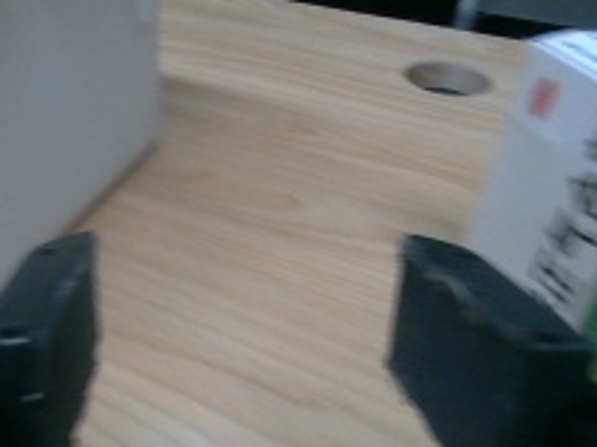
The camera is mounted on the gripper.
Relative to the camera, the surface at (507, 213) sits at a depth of 19.5 centimetres.
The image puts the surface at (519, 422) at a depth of 7.6 centimetres.
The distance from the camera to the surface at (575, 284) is 17.4 centimetres.
